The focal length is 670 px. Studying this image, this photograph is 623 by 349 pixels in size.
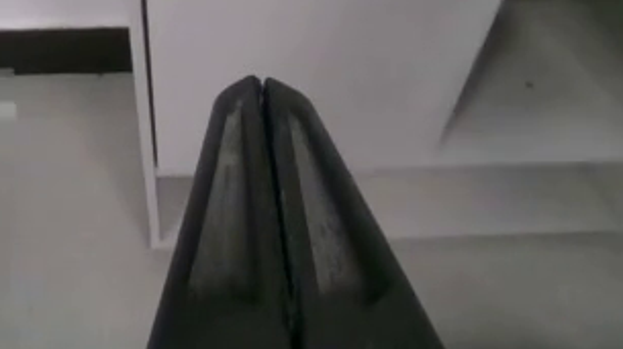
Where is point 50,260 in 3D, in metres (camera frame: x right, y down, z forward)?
(-0.246, 0.081, 0.607)

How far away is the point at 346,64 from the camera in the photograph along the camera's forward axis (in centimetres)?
45.6

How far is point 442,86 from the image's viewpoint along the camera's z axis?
0.488 m

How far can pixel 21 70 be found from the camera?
27.91 inches

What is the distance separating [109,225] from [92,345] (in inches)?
4.87

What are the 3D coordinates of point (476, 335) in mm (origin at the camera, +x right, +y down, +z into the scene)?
(148, 147, 654)

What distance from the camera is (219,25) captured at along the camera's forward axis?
41.4 centimetres

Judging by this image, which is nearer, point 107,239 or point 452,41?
point 452,41

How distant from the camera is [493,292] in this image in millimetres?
685

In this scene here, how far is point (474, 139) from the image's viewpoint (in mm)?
574

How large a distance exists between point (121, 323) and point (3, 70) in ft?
1.079

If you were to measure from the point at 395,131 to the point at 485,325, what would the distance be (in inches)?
9.68

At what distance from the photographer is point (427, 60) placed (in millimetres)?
467

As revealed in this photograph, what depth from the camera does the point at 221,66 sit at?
1.440 feet

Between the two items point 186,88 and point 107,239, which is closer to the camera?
point 186,88

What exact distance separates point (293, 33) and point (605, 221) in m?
0.426

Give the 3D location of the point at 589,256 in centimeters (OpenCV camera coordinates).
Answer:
(27.5, 8.0, 72.7)

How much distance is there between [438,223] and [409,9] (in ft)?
1.013

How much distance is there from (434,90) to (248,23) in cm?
14.9

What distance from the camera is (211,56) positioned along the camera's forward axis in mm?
432
